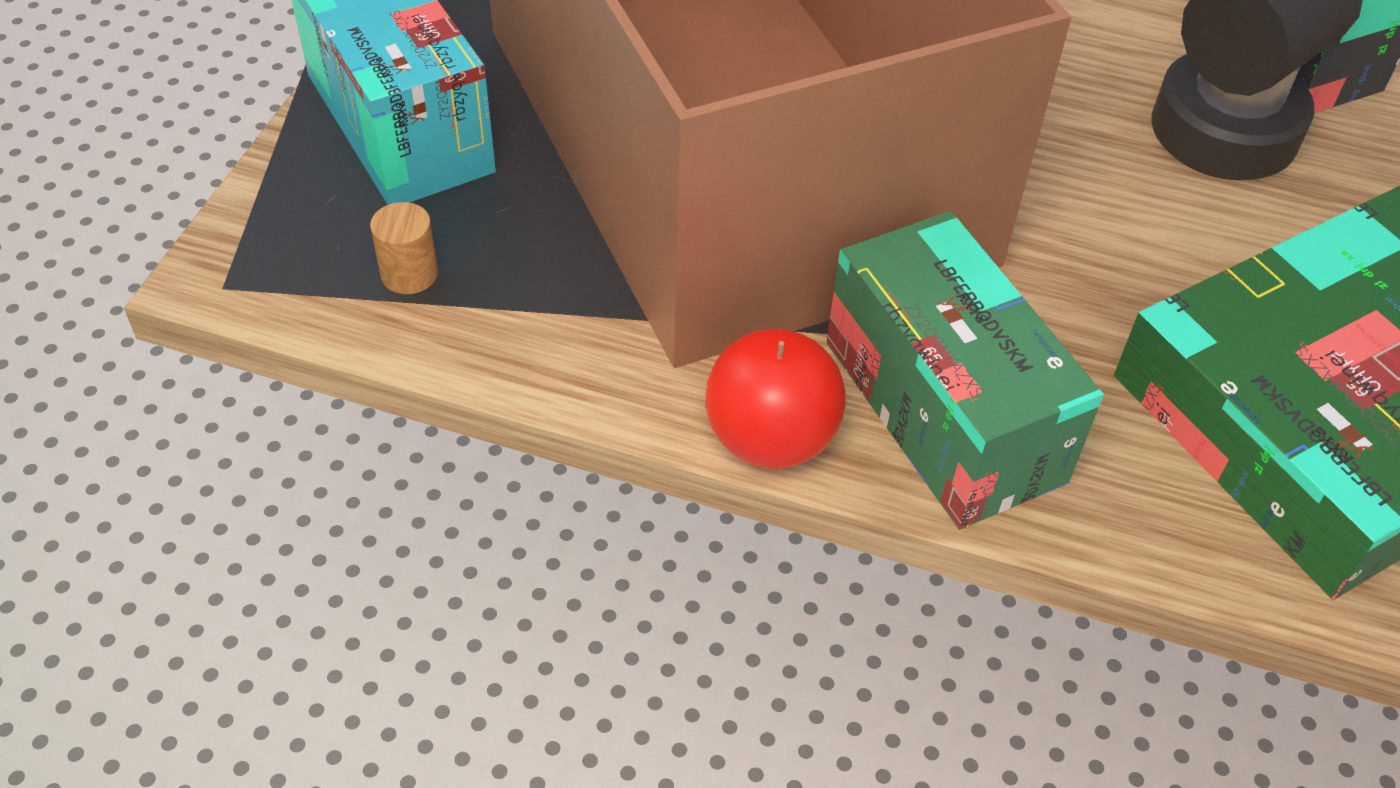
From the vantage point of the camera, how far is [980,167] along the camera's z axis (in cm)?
75.6

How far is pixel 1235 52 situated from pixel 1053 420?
283 millimetres

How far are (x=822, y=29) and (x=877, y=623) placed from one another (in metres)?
0.841

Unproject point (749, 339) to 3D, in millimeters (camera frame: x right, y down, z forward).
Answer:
(24, -26, 715)

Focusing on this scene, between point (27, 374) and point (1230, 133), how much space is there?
4.852 ft

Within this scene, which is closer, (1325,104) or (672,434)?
(672,434)

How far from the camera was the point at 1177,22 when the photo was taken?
0.974 m

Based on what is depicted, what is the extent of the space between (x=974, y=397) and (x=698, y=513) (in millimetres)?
1048

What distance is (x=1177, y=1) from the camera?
988 mm

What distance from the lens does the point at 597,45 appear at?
0.731 metres

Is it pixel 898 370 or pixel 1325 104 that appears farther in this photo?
pixel 1325 104

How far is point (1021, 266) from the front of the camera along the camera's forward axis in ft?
2.729

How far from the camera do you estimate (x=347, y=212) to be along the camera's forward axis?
33.14 inches

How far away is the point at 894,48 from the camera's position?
864mm

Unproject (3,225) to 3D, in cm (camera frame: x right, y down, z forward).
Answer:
(-92.1, -22.3, 196.1)

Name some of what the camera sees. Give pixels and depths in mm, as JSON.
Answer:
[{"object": "box", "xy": [959, 368], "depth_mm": 688}]

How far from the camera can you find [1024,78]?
2.353 feet
